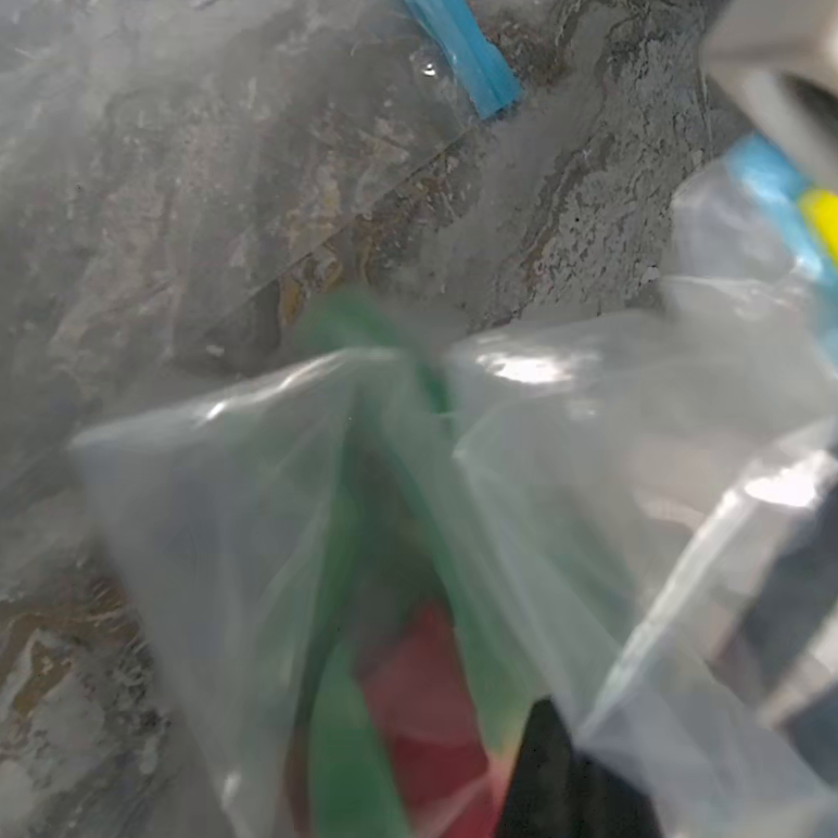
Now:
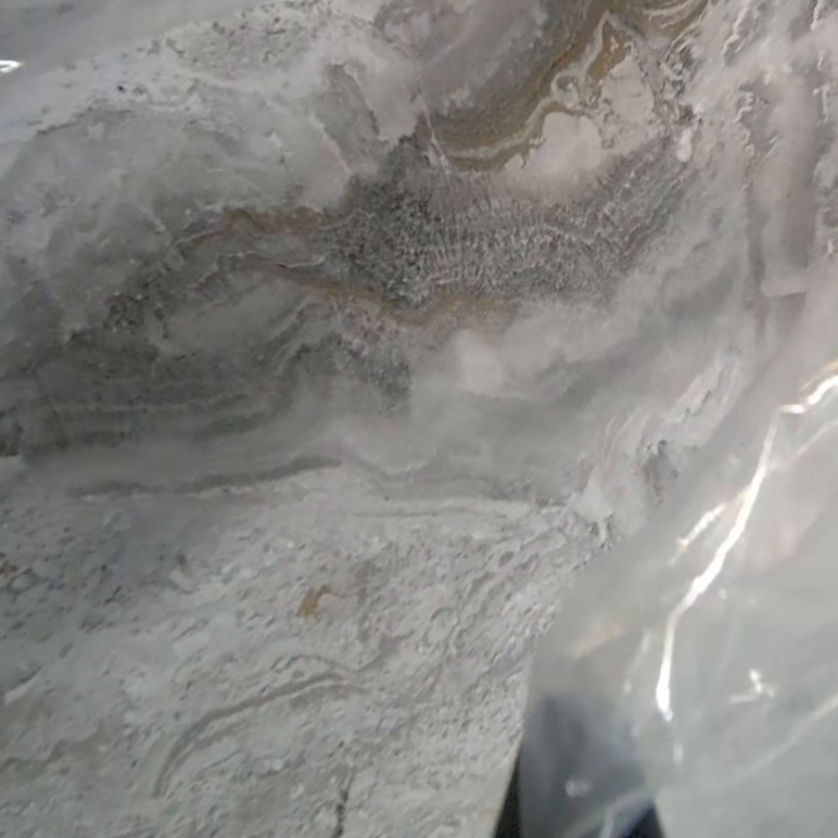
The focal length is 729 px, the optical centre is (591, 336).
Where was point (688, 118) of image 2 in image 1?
[152, 728]
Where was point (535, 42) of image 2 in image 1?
out of view
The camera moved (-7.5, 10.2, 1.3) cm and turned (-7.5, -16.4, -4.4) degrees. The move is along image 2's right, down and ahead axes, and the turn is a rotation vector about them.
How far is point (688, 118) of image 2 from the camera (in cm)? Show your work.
Match in image 1: (152, 728)
Lens distortion: small, but non-square pixels can throw off triangulation
Estimated depth ≈ 17.9 cm
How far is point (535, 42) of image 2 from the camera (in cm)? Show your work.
Match in image 1: out of view, so can't triangulate
Estimated depth ≈ 17.3 cm
